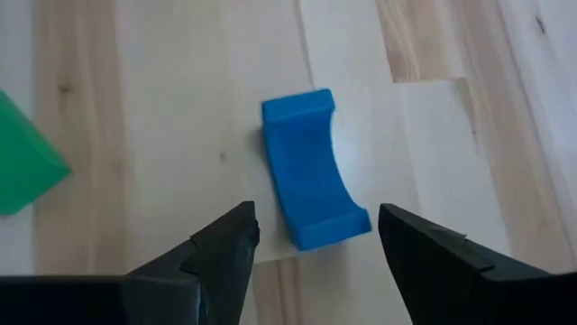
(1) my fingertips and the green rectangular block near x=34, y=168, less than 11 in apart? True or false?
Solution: true
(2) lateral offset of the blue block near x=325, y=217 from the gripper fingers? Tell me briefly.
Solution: Around 0.1 in to the right.
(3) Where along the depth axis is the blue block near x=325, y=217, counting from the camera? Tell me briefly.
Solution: Maybe 4.5 in.
